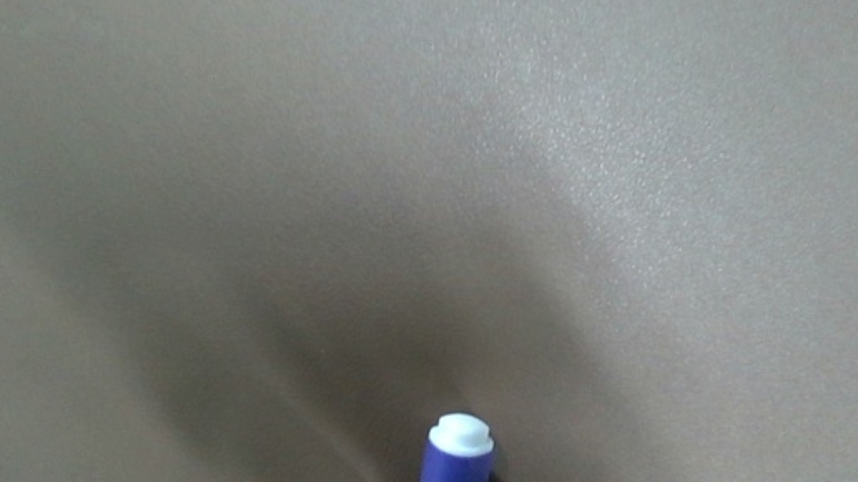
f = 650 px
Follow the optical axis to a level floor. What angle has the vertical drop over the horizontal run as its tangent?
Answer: 84°
